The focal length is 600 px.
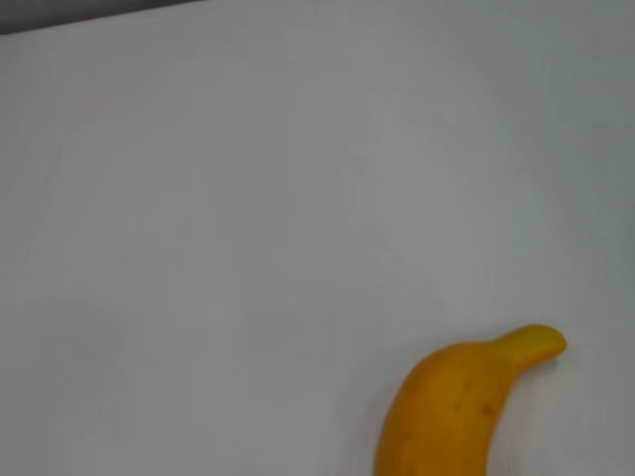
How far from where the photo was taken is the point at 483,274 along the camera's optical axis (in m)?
0.281

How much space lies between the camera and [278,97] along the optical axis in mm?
375

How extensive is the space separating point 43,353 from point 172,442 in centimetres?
7.9

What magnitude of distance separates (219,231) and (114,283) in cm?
5.7

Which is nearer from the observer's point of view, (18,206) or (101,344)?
(101,344)

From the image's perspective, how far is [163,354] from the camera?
0.886 feet

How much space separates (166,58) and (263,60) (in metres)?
0.068

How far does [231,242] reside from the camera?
1.007ft

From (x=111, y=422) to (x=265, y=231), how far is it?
11.5 centimetres

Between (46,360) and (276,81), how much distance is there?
0.700 feet

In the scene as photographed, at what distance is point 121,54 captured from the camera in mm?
418

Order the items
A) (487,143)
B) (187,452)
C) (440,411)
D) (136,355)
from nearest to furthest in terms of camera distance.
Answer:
1. (440,411)
2. (187,452)
3. (136,355)
4. (487,143)

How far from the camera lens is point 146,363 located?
26.8cm

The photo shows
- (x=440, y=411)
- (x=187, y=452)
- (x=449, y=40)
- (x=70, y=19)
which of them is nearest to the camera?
(x=440, y=411)

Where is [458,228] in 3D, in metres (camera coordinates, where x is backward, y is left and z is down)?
(-0.299, -0.073, -0.006)

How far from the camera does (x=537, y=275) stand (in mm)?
279

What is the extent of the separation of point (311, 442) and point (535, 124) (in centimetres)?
21.6

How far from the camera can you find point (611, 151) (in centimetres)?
32.2

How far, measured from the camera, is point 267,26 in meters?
0.422

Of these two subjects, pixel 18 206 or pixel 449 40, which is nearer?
pixel 18 206

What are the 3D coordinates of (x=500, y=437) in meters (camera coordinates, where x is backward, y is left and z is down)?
(-0.233, -0.073, 0.076)

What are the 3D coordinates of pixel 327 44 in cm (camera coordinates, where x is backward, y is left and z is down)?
(-40.4, -1.1, -13.1)

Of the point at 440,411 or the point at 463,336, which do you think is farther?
the point at 463,336
